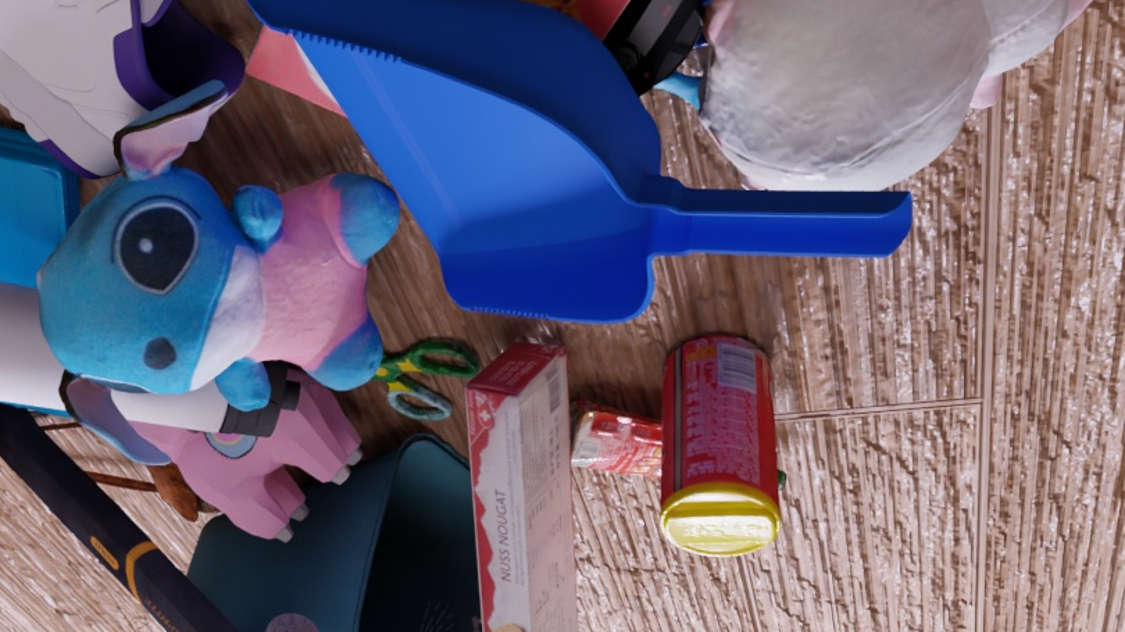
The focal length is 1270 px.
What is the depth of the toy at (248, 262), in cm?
66.1
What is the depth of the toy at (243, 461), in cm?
85.5
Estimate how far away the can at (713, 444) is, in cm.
75.8
